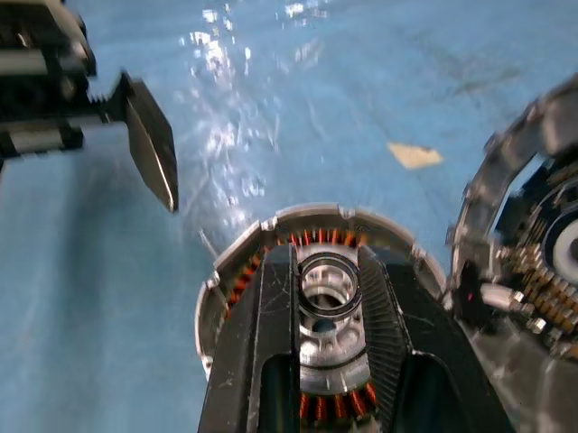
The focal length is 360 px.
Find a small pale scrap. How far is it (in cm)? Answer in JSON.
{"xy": [414, 157], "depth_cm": 21.7}
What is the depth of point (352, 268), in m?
0.124
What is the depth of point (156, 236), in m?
0.200
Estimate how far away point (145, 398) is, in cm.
14.8
